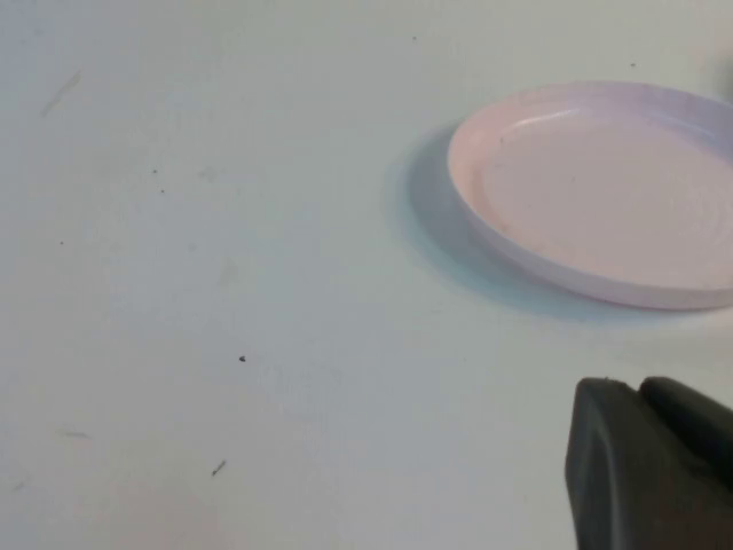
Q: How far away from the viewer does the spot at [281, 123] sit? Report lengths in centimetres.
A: 42.9 cm
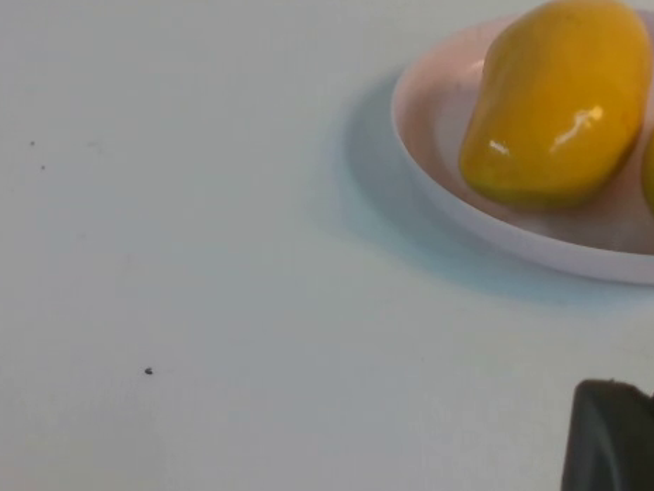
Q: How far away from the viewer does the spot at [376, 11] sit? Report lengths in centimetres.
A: 47.7 cm
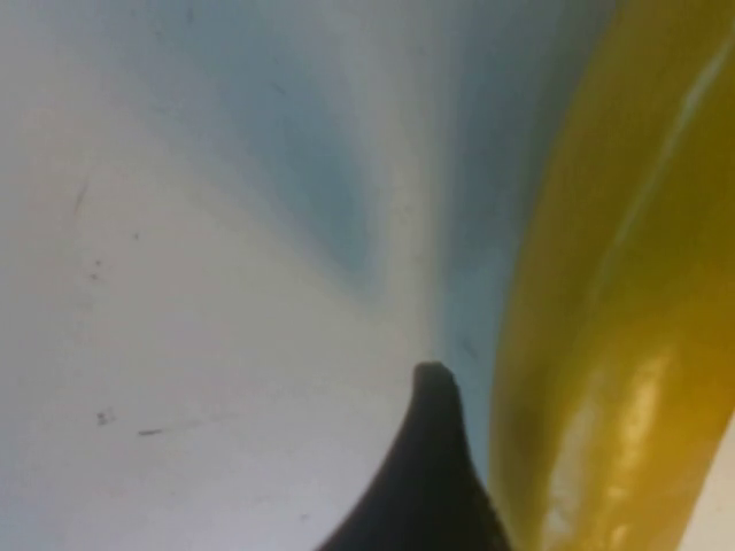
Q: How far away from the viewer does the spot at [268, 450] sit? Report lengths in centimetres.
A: 16.3 cm
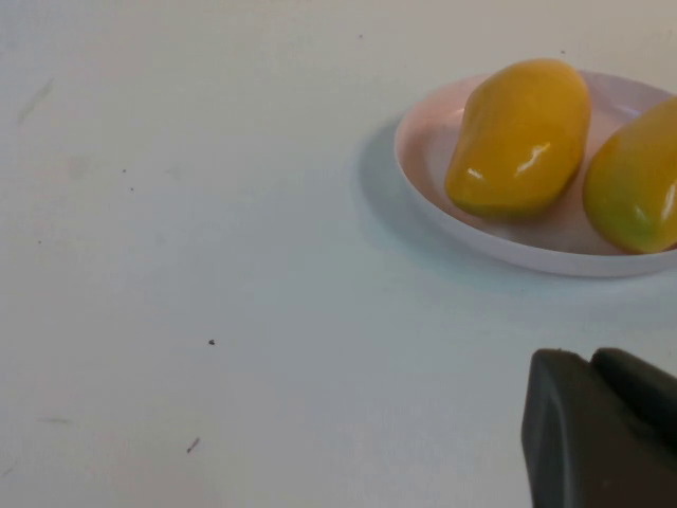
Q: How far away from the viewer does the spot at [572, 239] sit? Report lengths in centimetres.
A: 32.3 cm
